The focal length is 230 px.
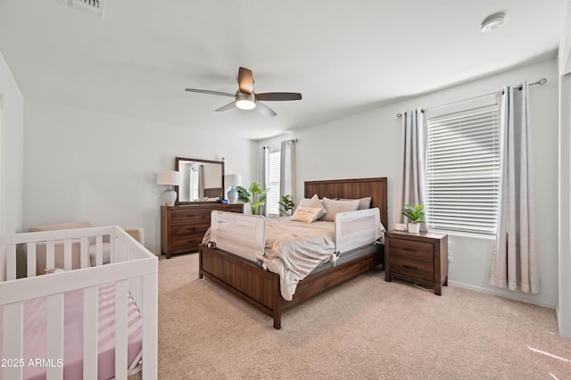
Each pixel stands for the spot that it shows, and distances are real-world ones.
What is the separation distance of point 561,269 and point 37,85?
18.9 feet

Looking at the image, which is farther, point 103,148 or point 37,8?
point 103,148

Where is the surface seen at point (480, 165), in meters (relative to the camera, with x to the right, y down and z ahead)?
(2.36, -0.30, 2.81)

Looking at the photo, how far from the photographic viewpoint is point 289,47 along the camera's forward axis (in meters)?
2.16

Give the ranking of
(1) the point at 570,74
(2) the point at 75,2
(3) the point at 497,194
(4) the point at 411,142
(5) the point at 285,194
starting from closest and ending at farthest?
(2) the point at 75,2 → (1) the point at 570,74 → (3) the point at 497,194 → (4) the point at 411,142 → (5) the point at 285,194

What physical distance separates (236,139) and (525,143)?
4957 millimetres

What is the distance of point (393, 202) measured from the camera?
3.54 m

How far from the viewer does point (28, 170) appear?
10.9 ft

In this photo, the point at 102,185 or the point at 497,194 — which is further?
the point at 102,185

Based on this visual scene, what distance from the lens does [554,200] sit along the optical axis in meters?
2.34

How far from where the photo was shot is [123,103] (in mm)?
3471

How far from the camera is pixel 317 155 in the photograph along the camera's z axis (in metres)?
4.66

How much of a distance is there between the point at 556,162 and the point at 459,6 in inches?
75.1

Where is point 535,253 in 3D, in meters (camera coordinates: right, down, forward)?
(2.54, 0.65, 2.36)

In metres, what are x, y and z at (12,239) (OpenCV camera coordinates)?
(-1.75, 0.32, 1.49)

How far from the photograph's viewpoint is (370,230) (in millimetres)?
3229

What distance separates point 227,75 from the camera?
2.63 meters

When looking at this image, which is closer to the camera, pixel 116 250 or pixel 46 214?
pixel 116 250

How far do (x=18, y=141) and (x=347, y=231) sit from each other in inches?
167

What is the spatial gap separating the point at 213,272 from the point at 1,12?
2.85 meters

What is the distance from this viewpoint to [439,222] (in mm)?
3141

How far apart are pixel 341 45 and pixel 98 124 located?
4013 mm

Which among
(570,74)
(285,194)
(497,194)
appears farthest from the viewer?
(285,194)
